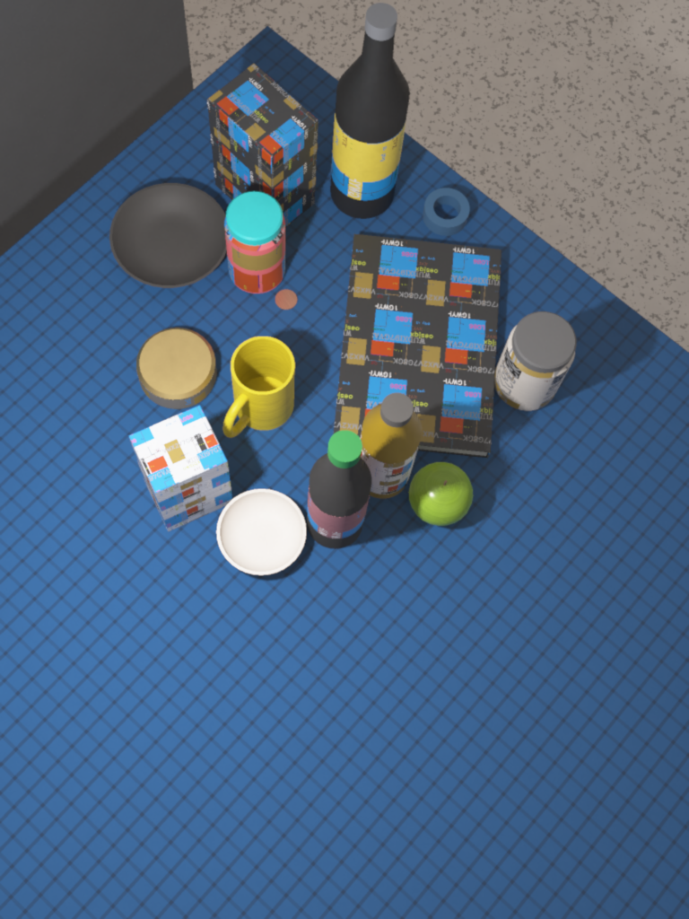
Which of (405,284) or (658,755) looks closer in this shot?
(658,755)

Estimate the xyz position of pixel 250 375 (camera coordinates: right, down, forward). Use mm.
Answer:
(-102, -92, 1310)

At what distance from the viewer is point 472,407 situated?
4.288ft

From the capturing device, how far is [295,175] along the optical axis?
1308mm

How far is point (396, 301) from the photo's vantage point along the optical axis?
1346mm

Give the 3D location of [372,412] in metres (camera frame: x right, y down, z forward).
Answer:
(0.027, -0.046, 1.164)

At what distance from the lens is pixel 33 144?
1.57 meters

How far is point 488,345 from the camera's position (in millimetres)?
1333

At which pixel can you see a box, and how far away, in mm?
(183, 468), 1147 mm

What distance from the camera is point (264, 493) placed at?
1.25m

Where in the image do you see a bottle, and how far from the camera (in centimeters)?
(390, 444), 115.1 centimeters

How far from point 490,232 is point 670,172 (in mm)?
1230

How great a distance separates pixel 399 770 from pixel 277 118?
678 mm

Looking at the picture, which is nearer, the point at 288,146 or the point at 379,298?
the point at 288,146

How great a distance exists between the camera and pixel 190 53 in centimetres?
252.1

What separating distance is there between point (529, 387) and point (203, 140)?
0.50 m

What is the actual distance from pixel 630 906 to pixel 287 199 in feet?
2.68

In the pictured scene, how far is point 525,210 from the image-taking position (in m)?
2.43

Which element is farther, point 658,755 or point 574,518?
point 574,518
